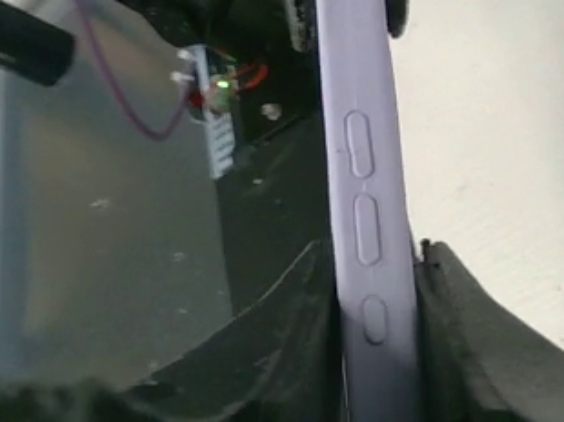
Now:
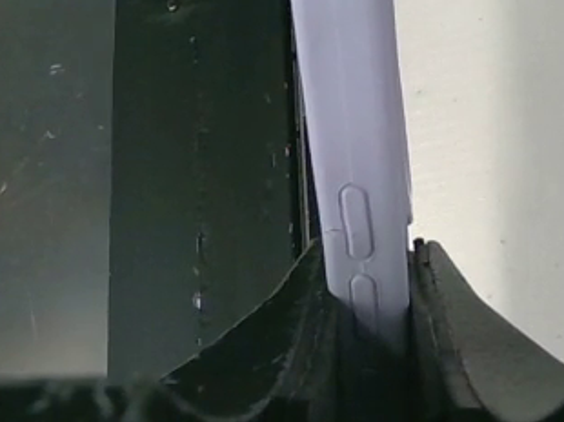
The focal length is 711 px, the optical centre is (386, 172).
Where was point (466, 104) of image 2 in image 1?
[501, 186]
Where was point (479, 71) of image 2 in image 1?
[504, 157]
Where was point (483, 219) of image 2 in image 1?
[538, 275]
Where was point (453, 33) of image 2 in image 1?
[477, 133]
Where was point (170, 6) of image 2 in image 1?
[256, 181]
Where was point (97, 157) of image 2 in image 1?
[221, 317]
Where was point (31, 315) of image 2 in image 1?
out of view
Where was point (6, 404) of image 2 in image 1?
on the gripper
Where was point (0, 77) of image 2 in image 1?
[138, 275]
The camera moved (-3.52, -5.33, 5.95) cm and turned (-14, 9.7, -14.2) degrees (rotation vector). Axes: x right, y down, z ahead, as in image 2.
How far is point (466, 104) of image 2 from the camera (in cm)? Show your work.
Same point in image 1: (501, 186)
Lens distortion: small
With the camera's turn undone = (501, 186) rotated by (14, -9.7, 14.2) degrees = (396, 25)
Parallax in y = 25 − 104 = -79 px
Pixels from centre = 25 − 172 = -147 px
Depth = (focal length × move down − pixels from centre × move ahead) / parallax = (711 × (-5.33) − (-147) × 5.95) / (-79) = (-3789.63 − (-874.65)) / (-79) = -2914.98 / (-79) = 36.9 cm
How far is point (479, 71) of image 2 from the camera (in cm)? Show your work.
Same point in image 1: (504, 157)
Lens distortion: small
With the camera's turn undone = (504, 157) rotated by (14, -9.7, 14.2) degrees = (407, -3)
Parallax in y = -3 − 71 = -74 px
Pixels from centre = -3 − 172 = -175 px
Depth = (focal length × move down − pixels from centre × move ahead) / parallax = (711 × (-5.33) − (-175) × 5.95) / (-74) = (-3789.63 − (-1041.25)) / (-74) = -2748.38 / (-74) = 37.1 cm
